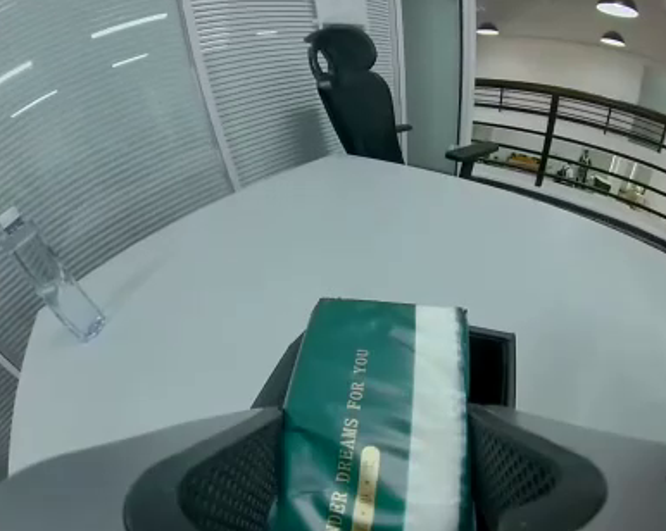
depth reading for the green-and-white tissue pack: 8 centimeters
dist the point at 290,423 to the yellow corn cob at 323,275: No yellow corn cob visible
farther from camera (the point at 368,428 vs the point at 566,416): The point at 566,416
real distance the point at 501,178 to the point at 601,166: 103 centimeters
